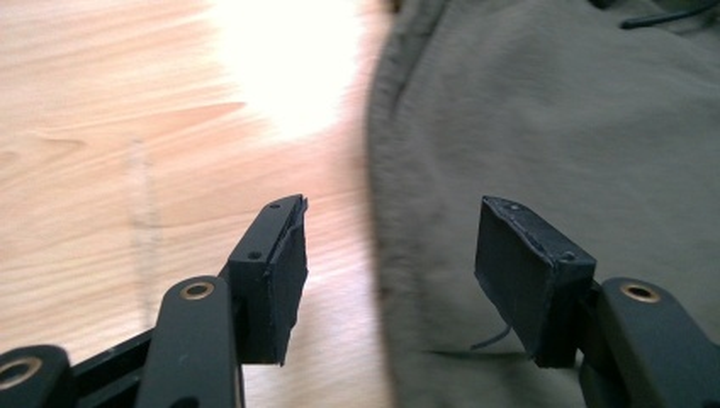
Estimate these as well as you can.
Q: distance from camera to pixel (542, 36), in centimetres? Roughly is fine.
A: The camera is 21 cm from pixel (542, 36).
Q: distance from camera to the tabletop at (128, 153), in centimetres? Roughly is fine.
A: The camera is 16 cm from the tabletop at (128, 153).
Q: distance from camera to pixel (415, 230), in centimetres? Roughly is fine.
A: The camera is 15 cm from pixel (415, 230).
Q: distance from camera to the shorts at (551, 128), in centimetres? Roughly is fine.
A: The camera is 18 cm from the shorts at (551, 128).
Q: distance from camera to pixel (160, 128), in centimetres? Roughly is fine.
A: The camera is 17 cm from pixel (160, 128).
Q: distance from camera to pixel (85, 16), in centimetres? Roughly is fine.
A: The camera is 21 cm from pixel (85, 16).
